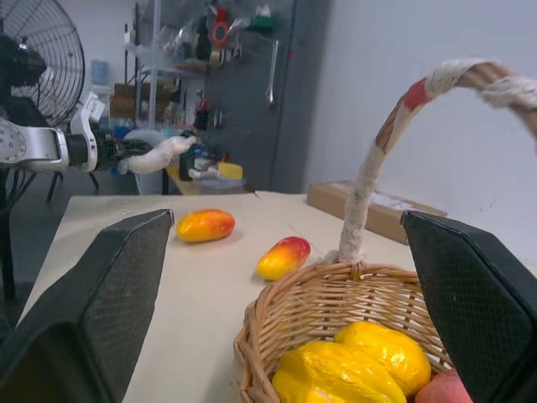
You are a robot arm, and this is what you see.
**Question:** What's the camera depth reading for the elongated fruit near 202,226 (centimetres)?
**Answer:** About 50.1 centimeters.

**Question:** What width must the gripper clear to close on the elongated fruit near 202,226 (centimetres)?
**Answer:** Probably around 4.8 centimeters.

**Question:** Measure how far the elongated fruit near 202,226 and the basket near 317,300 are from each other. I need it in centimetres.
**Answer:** Close to 26.4 centimeters.

